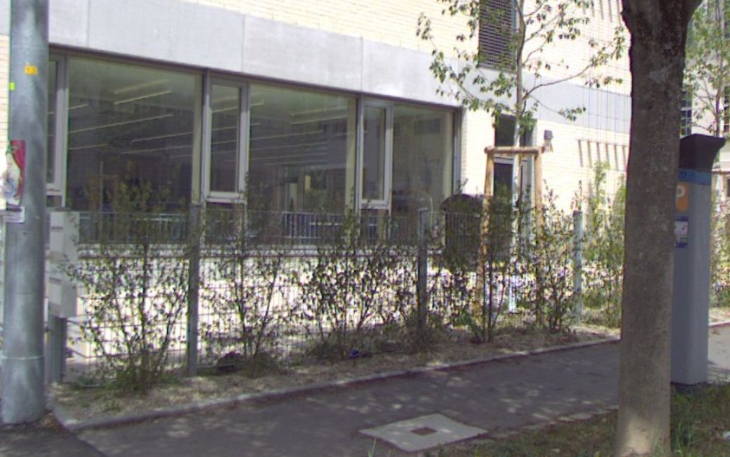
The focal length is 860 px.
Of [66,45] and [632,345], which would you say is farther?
[66,45]

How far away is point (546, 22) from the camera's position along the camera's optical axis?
10.5 m

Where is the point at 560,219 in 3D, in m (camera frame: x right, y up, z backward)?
(2.02, 0.09, -8.89)

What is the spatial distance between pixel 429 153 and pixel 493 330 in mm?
10655

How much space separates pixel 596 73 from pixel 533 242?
533 inches

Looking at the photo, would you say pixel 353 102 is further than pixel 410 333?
Yes

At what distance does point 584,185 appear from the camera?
2058 centimetres

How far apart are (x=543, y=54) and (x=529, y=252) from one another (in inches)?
98.7

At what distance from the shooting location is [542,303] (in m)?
9.11

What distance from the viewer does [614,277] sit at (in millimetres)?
9978

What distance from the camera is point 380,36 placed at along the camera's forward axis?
16206mm

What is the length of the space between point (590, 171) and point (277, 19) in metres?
9.35

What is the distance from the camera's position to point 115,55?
1303 cm

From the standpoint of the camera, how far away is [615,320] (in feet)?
32.2

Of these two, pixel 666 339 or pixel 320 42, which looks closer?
pixel 666 339

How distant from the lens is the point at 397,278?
763cm

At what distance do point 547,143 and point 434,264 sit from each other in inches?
97.2

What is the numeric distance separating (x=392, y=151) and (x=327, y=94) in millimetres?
1654

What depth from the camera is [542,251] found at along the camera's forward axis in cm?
919

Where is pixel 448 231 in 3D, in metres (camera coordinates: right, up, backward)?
(0.82, -0.03, -8.45)

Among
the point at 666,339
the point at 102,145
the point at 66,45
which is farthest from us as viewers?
the point at 102,145

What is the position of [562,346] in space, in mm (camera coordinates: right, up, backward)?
(1953, -1115, -8556)

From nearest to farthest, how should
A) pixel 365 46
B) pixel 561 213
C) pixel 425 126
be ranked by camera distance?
1. pixel 561 213
2. pixel 365 46
3. pixel 425 126
